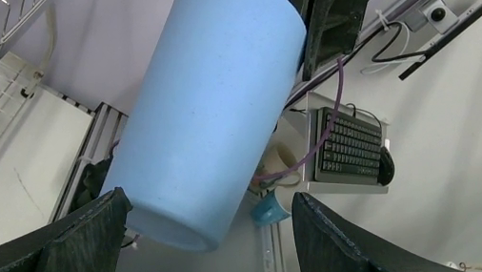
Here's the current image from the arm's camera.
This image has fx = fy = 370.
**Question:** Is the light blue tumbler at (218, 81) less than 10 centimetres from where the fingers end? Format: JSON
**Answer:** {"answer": true}

